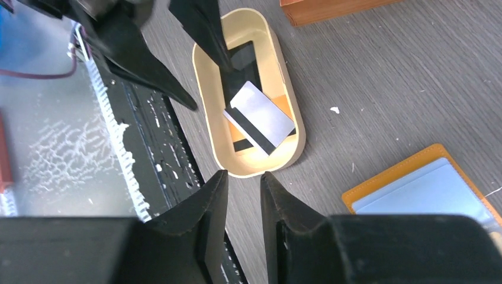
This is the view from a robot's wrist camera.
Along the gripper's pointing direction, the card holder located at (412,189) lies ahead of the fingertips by 3.8cm.
